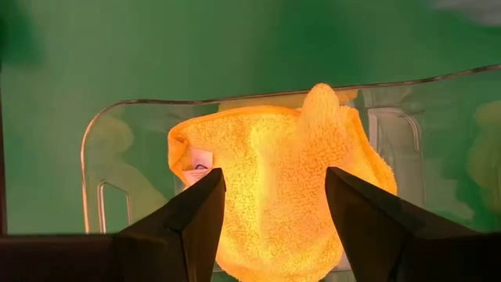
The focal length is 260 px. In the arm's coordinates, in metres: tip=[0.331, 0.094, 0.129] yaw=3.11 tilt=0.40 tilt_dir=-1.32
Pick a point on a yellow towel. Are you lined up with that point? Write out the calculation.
Yellow towel: pixel (273, 195)
Where the gripper would land: (277, 172)
Error right in the image ≈ -0.003 m
Error up in the image ≈ -0.014 m
Image right, in the arm's axes = (cos(yaw), sin(yaw)) = (cos(3.11), sin(3.11)) = (-1.000, 0.032)
Image up, in the arm's axes = (-sin(yaw), cos(yaw)) = (-0.032, -1.000)
Move = error right · image right + error up · image up = -0.003 · (-1.000, 0.032) + (-0.014) · (-0.032, -1.000) = (0.003, 0.014) m
Target = tip + move = (0.331, 0.094) + (0.003, 0.014) = (0.334, 0.108) m
Length of the move = √(0.003² + 0.014²) = 0.014 m
Lined up (within 0.02 m)? 0.014 < 0.02, so yes
